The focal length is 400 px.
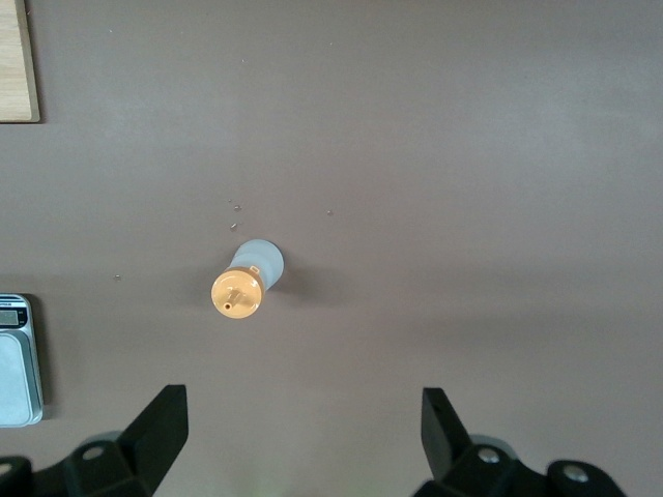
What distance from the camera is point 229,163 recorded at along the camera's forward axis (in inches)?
21.77

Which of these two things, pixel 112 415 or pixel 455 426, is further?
pixel 112 415

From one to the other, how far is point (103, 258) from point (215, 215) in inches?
7.06

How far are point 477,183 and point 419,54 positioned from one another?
0.624ft

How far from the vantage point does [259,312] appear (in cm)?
59.3

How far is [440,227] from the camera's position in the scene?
569mm

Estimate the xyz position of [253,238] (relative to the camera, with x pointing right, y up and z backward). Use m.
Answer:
(-0.115, 0.016, -0.572)

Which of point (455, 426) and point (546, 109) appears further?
point (546, 109)

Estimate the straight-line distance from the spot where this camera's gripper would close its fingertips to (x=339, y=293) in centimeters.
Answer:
42.4

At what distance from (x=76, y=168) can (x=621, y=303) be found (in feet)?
2.660

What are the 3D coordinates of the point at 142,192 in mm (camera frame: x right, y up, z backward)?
(-269, 82, -561)

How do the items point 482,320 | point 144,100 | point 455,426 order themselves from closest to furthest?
point 455,426
point 144,100
point 482,320

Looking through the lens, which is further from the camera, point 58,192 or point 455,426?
point 58,192

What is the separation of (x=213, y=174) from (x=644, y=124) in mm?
595

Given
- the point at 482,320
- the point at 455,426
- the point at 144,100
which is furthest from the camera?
the point at 482,320

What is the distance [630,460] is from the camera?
0.637m

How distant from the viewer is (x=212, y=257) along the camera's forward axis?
57.7 cm

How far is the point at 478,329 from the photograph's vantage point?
0.597 metres

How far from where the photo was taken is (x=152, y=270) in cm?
58.2

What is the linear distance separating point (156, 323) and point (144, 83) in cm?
34.0

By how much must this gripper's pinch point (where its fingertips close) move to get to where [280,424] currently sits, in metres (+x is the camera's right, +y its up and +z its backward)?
(-0.074, -0.214, -0.463)

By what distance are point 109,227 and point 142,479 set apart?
53.5 cm

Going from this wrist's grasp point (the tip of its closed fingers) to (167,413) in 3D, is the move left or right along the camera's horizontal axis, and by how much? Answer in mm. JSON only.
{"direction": "left", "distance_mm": 44}

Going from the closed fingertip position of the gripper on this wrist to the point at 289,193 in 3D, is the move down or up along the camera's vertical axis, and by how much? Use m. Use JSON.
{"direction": "up", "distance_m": 0.139}

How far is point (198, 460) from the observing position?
64.0 centimetres

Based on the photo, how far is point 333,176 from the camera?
1.824 ft

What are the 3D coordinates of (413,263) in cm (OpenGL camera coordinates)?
(11.5, -1.9, -57.9)
